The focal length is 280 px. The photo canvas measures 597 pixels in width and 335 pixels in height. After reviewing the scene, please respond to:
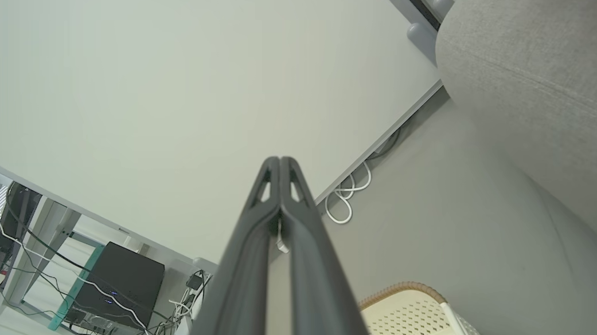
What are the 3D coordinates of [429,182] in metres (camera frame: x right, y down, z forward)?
(0.313, 0.037, 0.690)

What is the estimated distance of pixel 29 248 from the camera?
3.371ft

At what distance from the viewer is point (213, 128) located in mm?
716

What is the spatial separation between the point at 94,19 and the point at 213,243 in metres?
0.71

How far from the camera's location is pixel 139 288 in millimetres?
1927

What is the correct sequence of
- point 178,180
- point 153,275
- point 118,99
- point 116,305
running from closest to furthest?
point 118,99 → point 178,180 → point 116,305 → point 153,275

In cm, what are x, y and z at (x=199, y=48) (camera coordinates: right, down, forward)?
(-22.7, -27.1, 60.9)

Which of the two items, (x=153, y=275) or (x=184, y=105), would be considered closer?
(x=184, y=105)

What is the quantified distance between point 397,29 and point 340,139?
0.992 feet

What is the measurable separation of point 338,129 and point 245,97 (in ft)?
0.86

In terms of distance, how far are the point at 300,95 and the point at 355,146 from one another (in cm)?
22.1

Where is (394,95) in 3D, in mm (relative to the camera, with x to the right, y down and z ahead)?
(247, -187, 727)

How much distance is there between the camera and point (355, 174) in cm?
92.6

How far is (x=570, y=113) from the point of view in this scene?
20.7 cm

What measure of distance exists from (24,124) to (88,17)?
1.137 ft

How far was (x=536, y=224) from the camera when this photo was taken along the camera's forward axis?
1.563 ft

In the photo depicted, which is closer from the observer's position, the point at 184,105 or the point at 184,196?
the point at 184,105

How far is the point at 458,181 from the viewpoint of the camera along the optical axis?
633 millimetres

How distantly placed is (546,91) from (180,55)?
640mm

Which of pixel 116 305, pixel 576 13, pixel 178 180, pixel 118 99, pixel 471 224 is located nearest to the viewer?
pixel 576 13

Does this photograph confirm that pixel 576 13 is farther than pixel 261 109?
No

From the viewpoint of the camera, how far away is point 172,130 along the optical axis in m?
0.71

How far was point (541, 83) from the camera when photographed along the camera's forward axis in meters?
0.23
